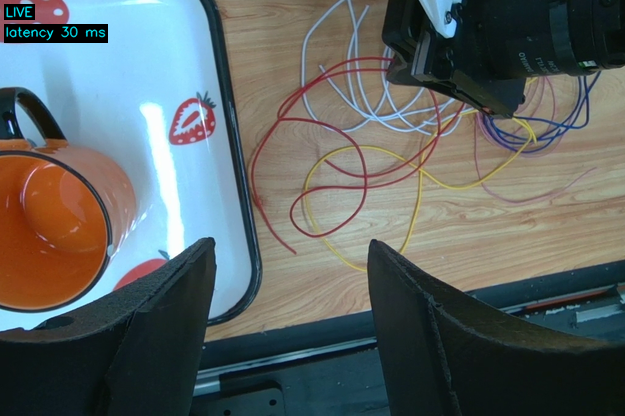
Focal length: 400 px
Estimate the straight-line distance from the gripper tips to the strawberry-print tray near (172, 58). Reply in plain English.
I estimate 20.0 cm.
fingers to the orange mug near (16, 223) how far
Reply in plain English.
I'd put it at 21.9 cm.
